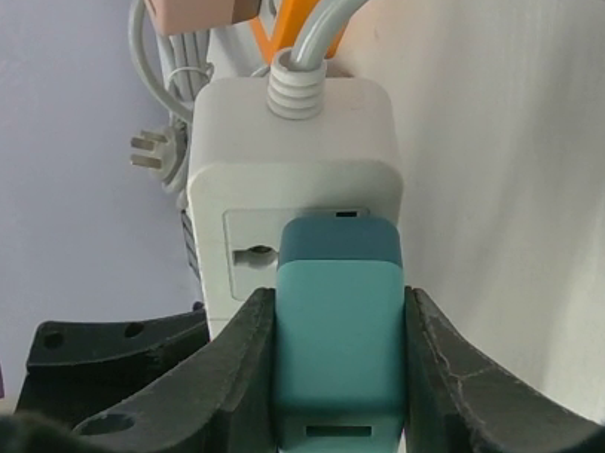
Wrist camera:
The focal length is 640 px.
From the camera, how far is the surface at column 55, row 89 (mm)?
713 millimetres
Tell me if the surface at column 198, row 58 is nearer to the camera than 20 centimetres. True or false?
False
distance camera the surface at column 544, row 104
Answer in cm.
17.8 centimetres
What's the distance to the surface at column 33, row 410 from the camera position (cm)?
24.9 centimetres
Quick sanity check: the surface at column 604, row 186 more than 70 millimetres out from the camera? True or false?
True
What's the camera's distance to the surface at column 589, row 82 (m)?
0.161 metres
